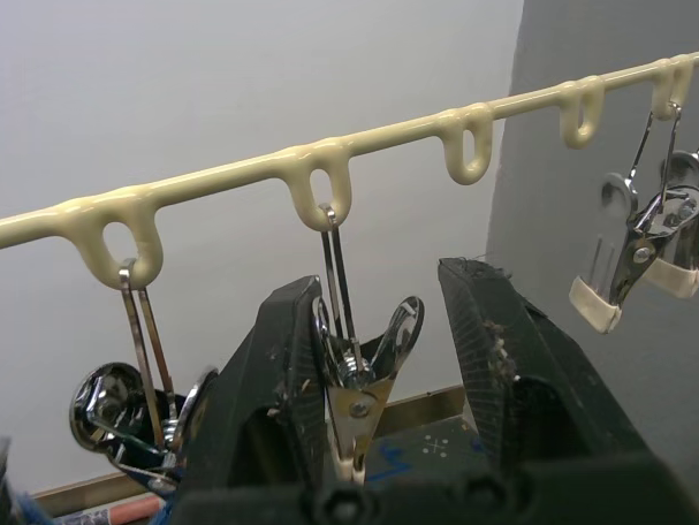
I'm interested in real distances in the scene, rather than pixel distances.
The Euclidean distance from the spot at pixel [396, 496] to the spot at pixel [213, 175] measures 86 mm.
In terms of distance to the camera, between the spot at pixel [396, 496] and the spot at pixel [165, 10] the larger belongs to the spot at pixel [165, 10].
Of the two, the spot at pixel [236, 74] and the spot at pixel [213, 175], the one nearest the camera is the spot at pixel [213, 175].
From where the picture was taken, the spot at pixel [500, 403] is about 67 mm away.
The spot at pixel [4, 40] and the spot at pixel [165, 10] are 209 mm apart.
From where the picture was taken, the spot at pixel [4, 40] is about 592 mm away.
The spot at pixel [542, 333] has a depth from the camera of 73 mm.
